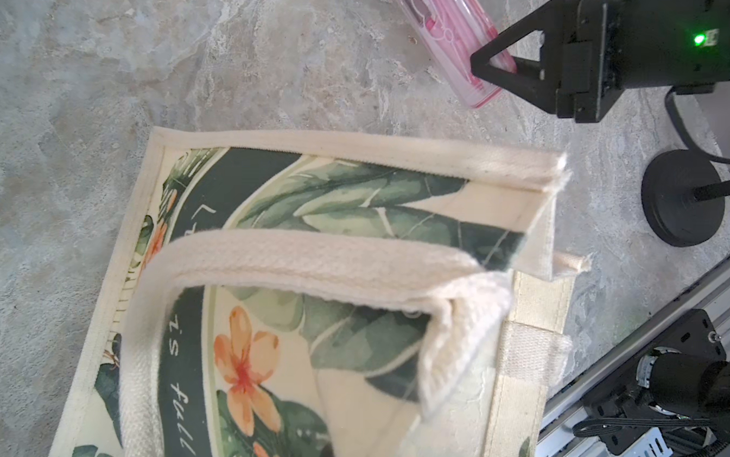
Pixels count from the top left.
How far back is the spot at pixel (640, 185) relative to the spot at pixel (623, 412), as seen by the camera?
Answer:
Roughly 76mm farther from the camera.
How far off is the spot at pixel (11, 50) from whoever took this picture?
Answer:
Its depth is about 309mm.
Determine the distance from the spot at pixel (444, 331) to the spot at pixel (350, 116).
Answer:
338mm or so.
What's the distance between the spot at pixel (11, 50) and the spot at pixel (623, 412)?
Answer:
Roughly 690mm.
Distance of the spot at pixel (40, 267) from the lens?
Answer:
It's 297mm away.
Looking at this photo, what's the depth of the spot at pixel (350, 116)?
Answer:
Roughly 385mm from the viewpoint.
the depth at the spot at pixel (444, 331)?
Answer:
Approximately 73mm.
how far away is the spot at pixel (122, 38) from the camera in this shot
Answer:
333mm, roughly.
